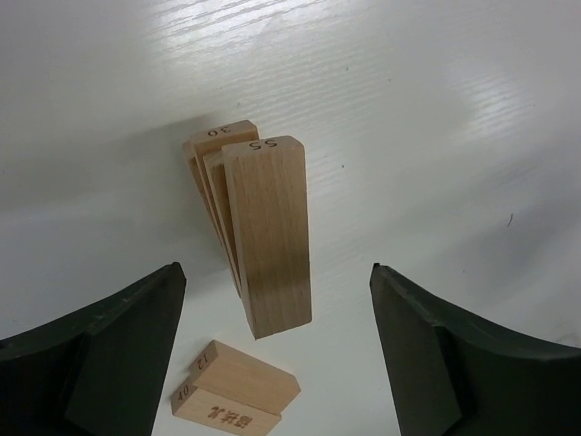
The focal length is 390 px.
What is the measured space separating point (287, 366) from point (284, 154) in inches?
7.47

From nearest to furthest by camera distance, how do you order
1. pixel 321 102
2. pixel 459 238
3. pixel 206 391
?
pixel 321 102 < pixel 206 391 < pixel 459 238

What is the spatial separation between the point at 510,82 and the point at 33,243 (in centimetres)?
27.3

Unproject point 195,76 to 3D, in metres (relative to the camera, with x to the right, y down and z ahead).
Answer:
(-0.042, -0.062, 0.172)

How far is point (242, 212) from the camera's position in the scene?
12.8 centimetres

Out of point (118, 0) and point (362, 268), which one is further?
point (362, 268)

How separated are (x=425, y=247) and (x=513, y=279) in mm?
112

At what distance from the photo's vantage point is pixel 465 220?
10.69 inches

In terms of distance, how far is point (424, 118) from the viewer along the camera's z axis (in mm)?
224

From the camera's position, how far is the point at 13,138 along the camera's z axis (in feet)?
0.517

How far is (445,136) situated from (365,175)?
0.056 meters

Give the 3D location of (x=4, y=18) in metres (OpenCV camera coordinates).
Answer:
(-0.103, -0.072, 0.141)

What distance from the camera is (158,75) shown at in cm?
16.7

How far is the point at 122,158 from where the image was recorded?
17.5cm

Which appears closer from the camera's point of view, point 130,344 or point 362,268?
point 130,344

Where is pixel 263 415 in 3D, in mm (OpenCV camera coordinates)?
(-18, 134, 262)

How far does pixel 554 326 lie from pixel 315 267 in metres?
0.295

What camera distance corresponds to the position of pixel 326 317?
0.263 meters

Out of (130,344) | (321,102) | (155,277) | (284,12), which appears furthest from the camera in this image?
(321,102)

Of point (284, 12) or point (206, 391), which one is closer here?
point (284, 12)

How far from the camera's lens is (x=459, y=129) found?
236 mm

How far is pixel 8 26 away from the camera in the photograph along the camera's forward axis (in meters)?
0.143

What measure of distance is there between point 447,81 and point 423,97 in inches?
0.67
